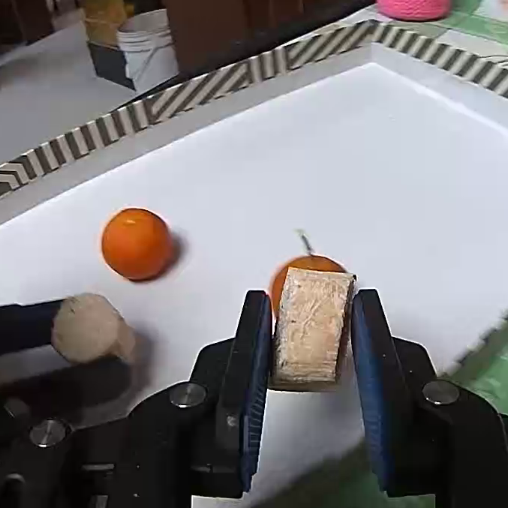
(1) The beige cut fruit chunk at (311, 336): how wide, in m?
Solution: 0.016 metres
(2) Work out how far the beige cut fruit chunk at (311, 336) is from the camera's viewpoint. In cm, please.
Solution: 10.2 centimetres
